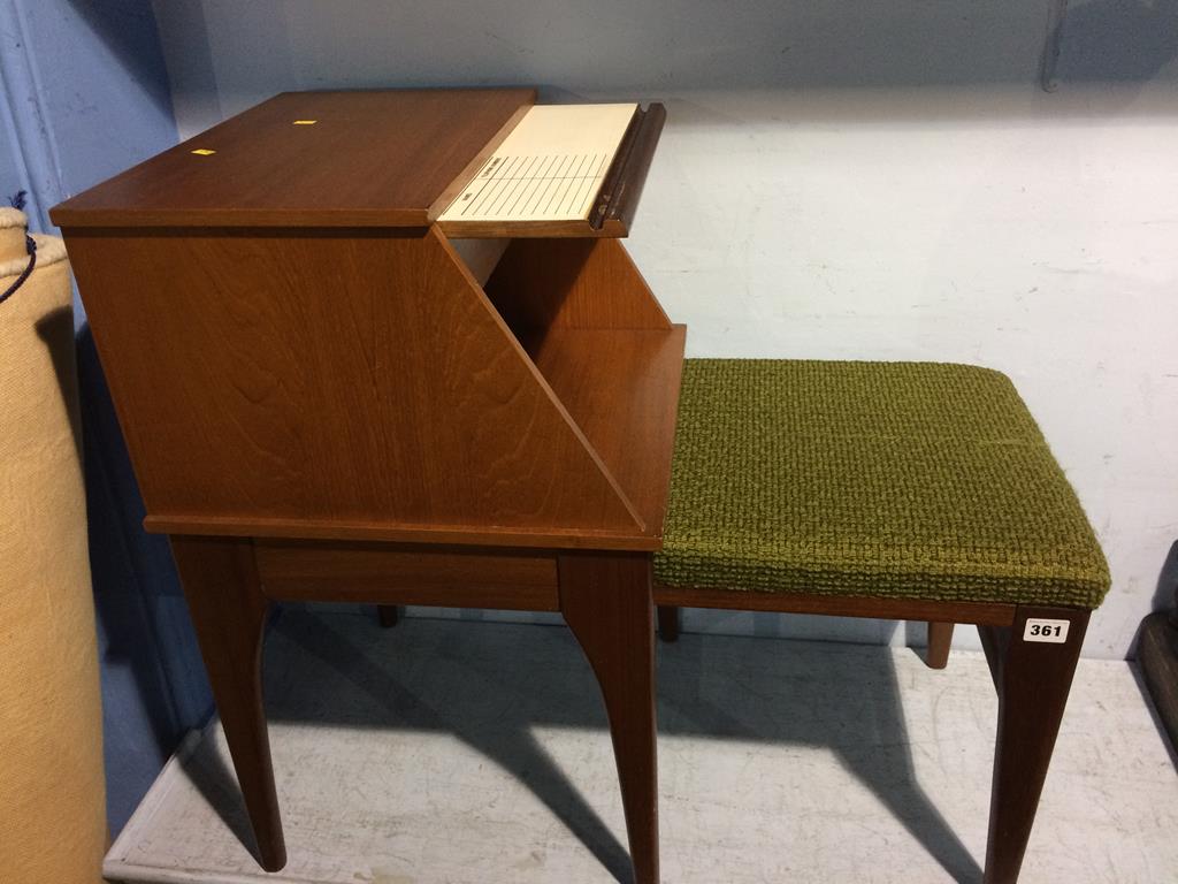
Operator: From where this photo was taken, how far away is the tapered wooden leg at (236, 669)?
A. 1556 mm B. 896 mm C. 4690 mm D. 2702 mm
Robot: A
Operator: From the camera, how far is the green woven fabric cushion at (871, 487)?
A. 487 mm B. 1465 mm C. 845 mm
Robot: B
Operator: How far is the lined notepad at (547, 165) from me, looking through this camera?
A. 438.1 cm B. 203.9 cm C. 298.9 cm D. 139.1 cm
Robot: D
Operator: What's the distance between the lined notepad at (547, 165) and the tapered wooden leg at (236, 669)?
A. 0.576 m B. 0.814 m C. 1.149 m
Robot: A
